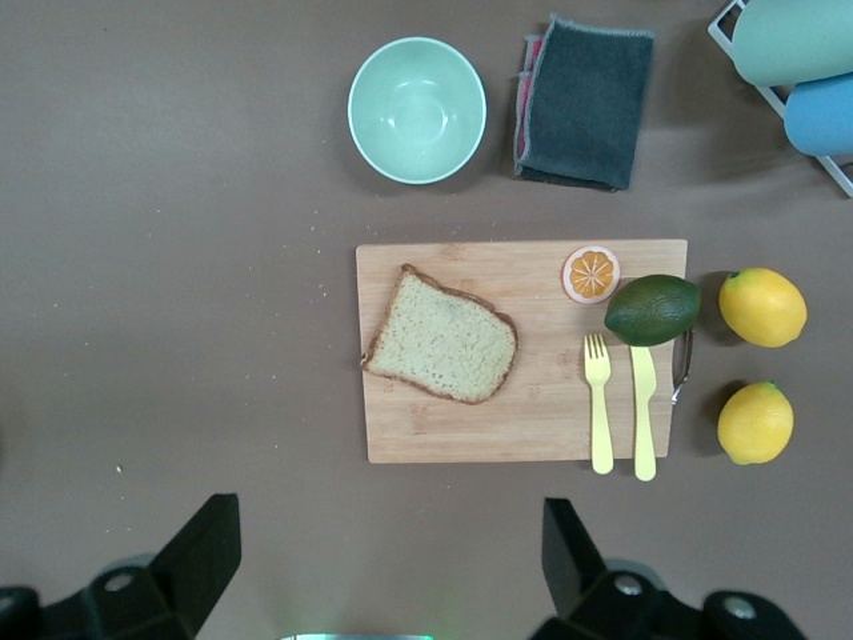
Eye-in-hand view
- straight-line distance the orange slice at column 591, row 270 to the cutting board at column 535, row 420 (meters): 0.172
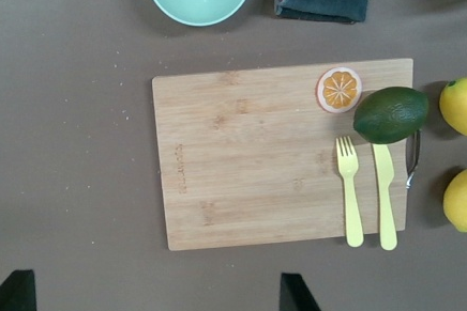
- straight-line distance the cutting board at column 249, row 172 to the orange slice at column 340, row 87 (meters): 0.159
